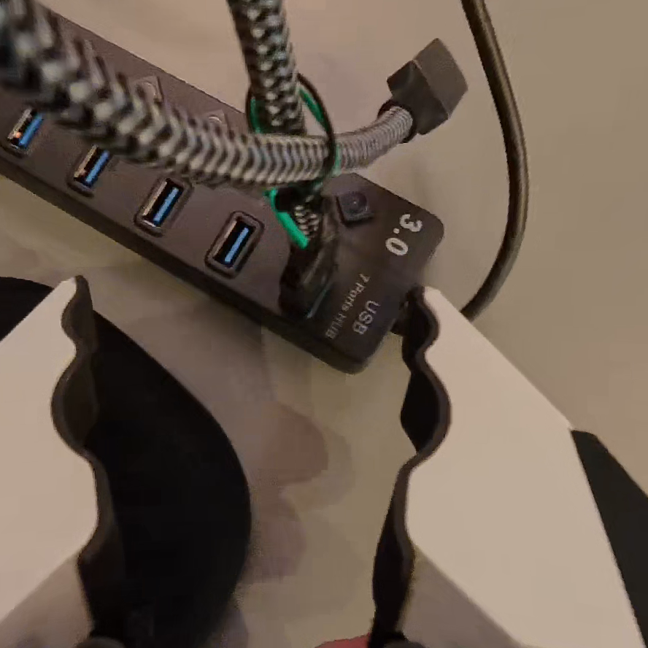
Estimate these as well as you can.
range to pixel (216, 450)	15 cm
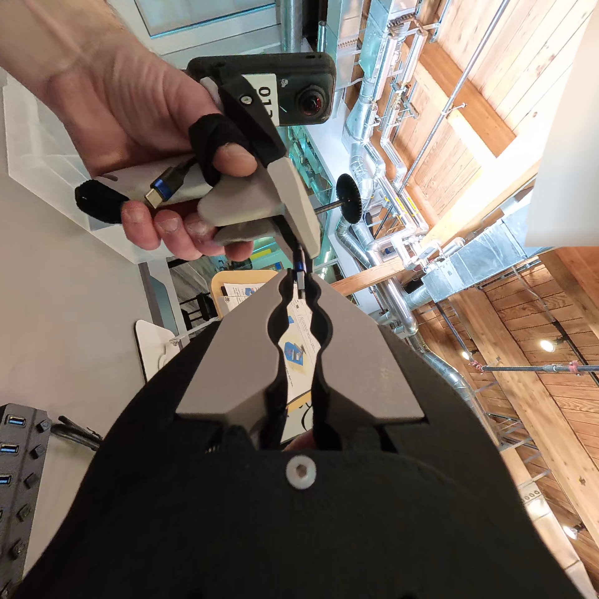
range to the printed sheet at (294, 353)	61 cm
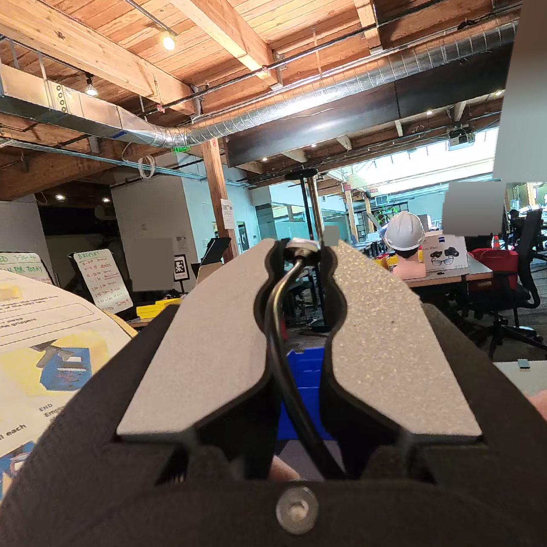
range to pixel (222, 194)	499 cm
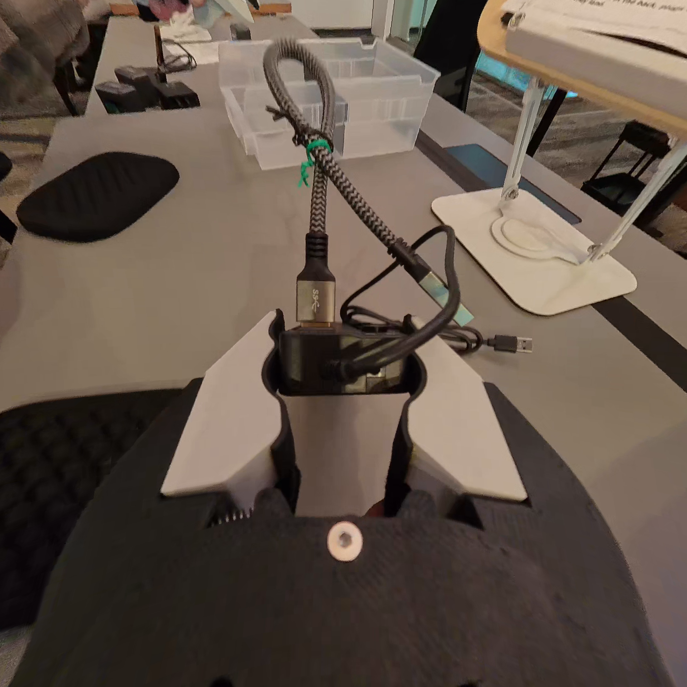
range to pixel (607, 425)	24 cm
